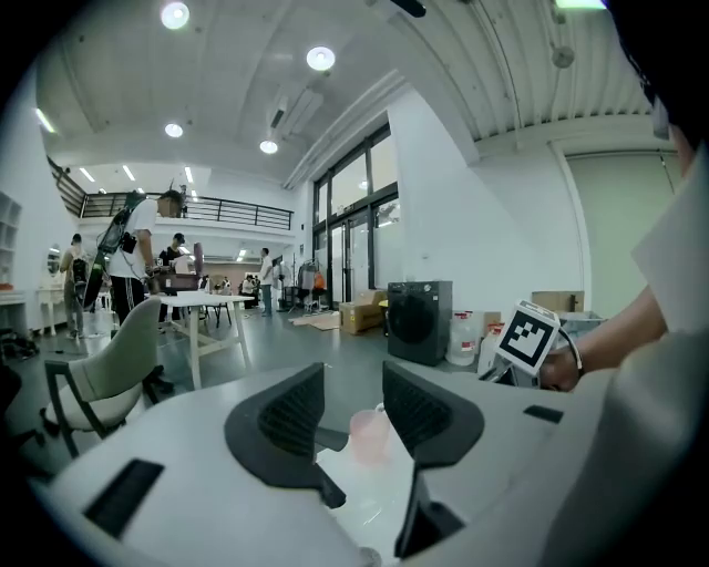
**Question:** How far into the scene is the point at 404,312, counting from the camera?
(A) 1.78 m
(B) 0.92 m
**Answer:** A

**Question:** Quick one: depth of the point at 358,135?
(A) 8.66 m
(B) 5.71 m
(C) 3.77 m
**Answer:** C

**Question:** How far is it from the point at 404,312 over to the point at 386,214?
(A) 5.03 m
(B) 2.42 m
**Answer:** B

**Question:** Can you tell how far the point at 423,175 is from the camera?
(A) 1.64 m
(B) 2.38 m
**Answer:** B

**Question:** The point at 314,287 further away than the point at 449,156?
(A) No
(B) Yes
**Answer:** B

